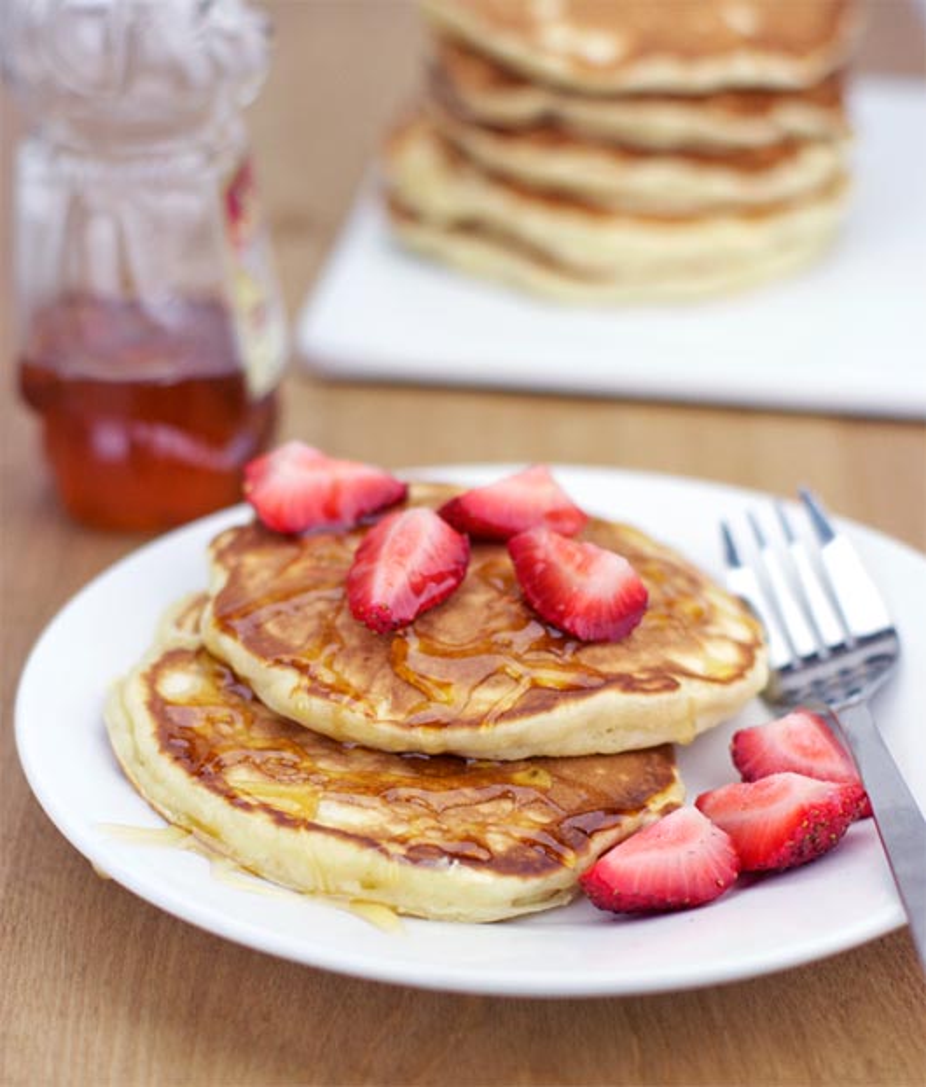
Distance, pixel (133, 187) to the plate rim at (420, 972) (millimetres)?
about 276 mm

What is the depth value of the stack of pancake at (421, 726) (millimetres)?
about 513 mm

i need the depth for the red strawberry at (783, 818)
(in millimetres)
about 504 mm

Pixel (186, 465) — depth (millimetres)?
about 690 mm

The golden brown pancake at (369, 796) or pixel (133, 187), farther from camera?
pixel (133, 187)

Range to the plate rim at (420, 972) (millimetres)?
about 466 mm

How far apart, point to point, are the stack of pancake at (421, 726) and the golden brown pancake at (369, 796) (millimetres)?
about 18 mm

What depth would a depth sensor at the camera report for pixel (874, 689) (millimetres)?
about 563 mm

